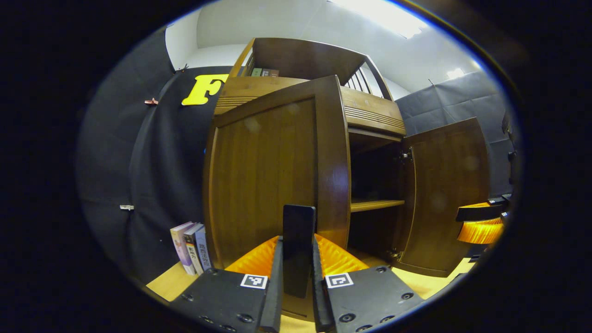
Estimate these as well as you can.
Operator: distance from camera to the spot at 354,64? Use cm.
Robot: 58.7 centimeters
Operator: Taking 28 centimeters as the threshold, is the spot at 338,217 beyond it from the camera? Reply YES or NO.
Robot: NO
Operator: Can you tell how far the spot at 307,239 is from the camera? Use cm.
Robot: 11.0 centimeters
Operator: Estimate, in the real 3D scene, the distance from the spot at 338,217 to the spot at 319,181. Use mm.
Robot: 47 millimeters
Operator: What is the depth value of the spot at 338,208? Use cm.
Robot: 13.9 centimeters
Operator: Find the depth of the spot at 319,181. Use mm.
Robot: 153 millimeters
